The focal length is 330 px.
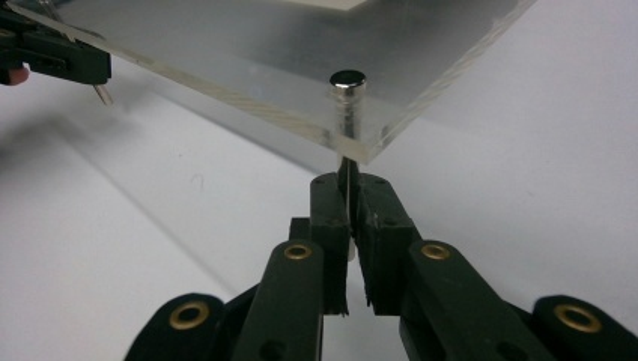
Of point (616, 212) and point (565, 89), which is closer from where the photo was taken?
point (616, 212)

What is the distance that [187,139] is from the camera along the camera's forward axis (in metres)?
0.212

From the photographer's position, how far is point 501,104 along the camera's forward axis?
164 millimetres

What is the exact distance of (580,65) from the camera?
16.7cm

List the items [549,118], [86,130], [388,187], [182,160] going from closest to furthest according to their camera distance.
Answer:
[388,187]
[549,118]
[182,160]
[86,130]

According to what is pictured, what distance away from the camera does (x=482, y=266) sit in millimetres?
120

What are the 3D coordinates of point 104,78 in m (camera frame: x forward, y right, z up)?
(0.218, -0.143, 0.068)

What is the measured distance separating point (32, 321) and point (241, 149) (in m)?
0.132

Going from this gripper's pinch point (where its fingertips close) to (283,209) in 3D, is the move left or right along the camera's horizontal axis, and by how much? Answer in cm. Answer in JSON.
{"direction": "left", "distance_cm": 2.6}

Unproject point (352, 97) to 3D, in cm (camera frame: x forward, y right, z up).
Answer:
(8.5, 0.9, 2.1)

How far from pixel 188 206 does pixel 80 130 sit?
152mm

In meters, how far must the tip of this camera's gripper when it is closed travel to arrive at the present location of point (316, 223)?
0.036

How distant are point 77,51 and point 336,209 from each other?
0.710 feet

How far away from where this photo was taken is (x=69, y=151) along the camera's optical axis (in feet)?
0.788

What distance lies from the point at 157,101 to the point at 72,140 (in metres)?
0.070

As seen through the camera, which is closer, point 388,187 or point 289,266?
point 289,266

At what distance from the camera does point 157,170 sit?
201mm

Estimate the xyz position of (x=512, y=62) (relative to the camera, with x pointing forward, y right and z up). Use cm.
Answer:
(18.0, 10.8, 6.5)

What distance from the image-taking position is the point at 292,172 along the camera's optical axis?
0.172m

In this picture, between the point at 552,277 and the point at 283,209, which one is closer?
the point at 552,277

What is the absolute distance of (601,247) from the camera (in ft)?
0.375

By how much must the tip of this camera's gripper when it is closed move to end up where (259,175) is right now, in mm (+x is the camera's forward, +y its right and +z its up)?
(64, -41, 9)

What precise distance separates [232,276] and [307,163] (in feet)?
0.220

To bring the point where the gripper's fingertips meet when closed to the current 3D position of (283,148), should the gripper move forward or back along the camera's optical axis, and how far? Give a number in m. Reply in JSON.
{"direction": "forward", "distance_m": 0.072}

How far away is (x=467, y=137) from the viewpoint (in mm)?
157

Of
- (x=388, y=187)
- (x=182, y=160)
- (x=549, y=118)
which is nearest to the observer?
(x=388, y=187)

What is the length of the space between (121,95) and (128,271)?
177mm
